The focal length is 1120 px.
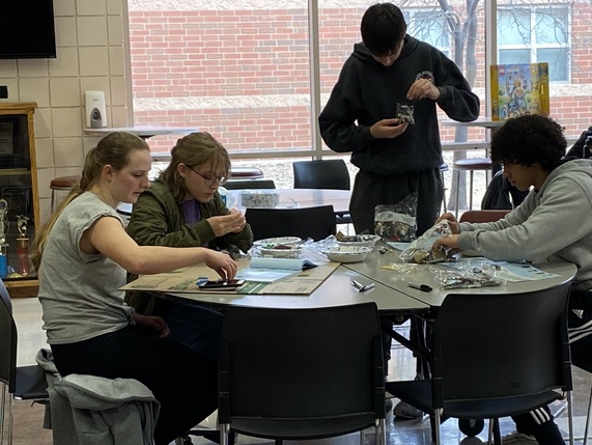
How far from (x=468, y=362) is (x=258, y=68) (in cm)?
616

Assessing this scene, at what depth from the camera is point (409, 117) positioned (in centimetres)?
452

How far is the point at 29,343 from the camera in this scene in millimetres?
6197

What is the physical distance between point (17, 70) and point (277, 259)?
197 inches

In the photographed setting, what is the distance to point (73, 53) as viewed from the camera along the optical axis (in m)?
8.38

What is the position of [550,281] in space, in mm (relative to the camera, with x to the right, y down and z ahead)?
(794, 185, 3488)

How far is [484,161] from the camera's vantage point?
336 inches

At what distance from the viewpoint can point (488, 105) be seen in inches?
367

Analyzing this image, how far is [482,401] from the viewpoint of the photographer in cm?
337

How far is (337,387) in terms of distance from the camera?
312 centimetres

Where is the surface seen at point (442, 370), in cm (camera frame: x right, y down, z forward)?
(42, 42, 319)

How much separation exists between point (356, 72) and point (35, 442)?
203cm

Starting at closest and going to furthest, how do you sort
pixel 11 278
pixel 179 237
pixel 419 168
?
pixel 179 237 < pixel 419 168 < pixel 11 278

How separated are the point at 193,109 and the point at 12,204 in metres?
1.69

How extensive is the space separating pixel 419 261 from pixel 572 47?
6.19m

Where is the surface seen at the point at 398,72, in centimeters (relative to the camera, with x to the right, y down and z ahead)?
(43, -63, 469)

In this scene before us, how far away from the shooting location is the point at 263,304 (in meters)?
3.25

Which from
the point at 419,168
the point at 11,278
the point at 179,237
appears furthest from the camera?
the point at 11,278

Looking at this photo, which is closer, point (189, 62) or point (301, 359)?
point (301, 359)

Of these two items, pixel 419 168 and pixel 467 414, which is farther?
pixel 419 168

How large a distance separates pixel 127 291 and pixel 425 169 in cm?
151

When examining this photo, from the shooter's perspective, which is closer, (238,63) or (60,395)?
(60,395)

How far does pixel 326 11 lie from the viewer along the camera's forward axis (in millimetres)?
9112
